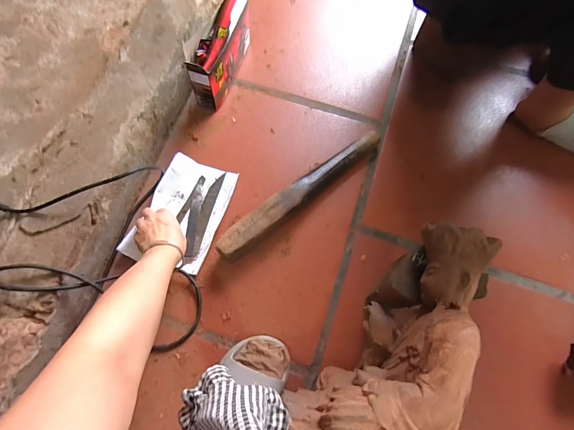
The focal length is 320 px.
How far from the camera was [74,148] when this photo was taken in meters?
0.559

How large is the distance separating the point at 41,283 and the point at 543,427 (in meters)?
0.802

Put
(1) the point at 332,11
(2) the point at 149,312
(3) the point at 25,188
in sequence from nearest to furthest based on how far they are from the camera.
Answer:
(2) the point at 149,312 → (3) the point at 25,188 → (1) the point at 332,11

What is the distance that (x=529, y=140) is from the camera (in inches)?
27.01

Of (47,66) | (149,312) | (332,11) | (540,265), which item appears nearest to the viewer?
(149,312)

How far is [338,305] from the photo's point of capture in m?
0.560

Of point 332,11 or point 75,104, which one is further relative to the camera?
point 332,11

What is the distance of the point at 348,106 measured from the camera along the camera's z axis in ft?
2.371

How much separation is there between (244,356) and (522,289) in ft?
1.621

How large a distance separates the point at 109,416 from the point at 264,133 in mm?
581

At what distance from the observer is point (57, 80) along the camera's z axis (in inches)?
26.68

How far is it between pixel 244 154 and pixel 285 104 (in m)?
0.158

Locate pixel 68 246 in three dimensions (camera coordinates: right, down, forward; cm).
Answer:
(-33.5, 4.8, 49.7)

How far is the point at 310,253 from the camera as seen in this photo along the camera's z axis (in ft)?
1.949

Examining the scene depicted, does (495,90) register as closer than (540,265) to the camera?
No

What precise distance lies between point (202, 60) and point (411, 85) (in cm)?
47.4

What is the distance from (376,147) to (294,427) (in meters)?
0.527

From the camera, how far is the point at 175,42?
0.653 meters

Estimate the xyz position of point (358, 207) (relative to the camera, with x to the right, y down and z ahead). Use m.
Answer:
(0.141, -0.015, 0.637)

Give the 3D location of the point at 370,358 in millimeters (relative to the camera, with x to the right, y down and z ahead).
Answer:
(113, 195, 437)

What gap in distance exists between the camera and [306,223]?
2.008 ft

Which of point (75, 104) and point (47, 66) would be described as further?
point (47, 66)

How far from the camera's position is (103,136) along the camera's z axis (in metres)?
0.568
